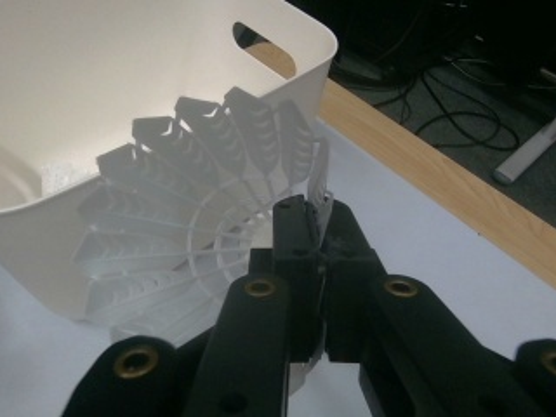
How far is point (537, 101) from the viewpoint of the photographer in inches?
66.07

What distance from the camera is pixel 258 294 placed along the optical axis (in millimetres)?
71

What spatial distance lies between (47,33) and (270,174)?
0.241 meters

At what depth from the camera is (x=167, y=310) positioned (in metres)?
0.153

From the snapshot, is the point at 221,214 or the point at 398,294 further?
the point at 221,214

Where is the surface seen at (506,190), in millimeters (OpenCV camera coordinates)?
(794, -64, 1323)

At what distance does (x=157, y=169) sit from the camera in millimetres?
148

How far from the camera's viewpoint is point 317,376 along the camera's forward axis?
27.0 cm

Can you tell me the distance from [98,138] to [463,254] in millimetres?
364

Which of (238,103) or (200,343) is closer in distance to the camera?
(200,343)

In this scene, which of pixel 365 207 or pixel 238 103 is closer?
pixel 238 103

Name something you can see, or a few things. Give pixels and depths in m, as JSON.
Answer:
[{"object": "plastic fan", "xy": [190, 226], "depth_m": 0.163}]

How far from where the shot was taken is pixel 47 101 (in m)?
0.313

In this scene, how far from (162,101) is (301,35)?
17.6 cm

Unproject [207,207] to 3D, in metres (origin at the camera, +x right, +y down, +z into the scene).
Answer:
(-0.031, 0.000, 0.165)

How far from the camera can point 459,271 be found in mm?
338

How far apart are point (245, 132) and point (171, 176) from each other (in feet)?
0.115

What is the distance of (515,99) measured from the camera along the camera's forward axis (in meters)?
1.669
